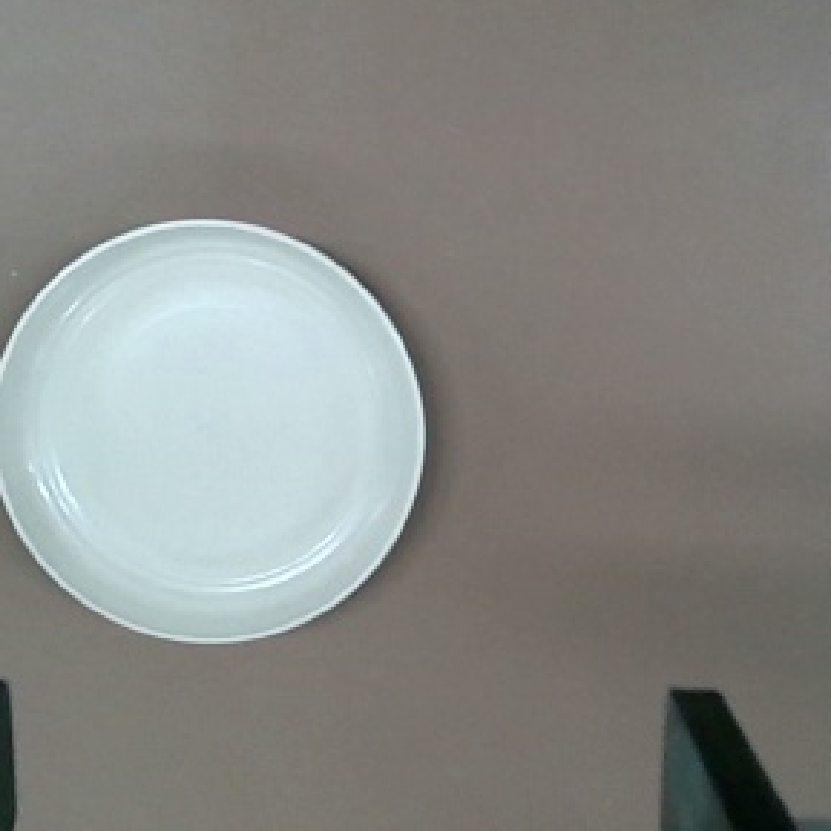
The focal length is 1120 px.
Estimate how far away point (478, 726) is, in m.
0.552
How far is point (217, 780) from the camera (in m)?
0.554
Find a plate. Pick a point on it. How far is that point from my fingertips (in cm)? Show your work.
Where the fingertips would meet: pixel (347, 714), depth: about 16.4 cm
Plate: pixel (205, 392), depth: about 52.8 cm
Forward = object depth - fingertip depth = 52.8 - 16.4 = 36.4 cm
Right of the fingertips: about -9.1 cm
Down from the fingertips: about -2.0 cm
Total distance = sqrt(forward^2 + right^2 + down^2) = sqrt(36.4^2 + (-9.1)^2 + (-2.0)^2) = 37.6 cm
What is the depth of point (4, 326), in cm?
52.9
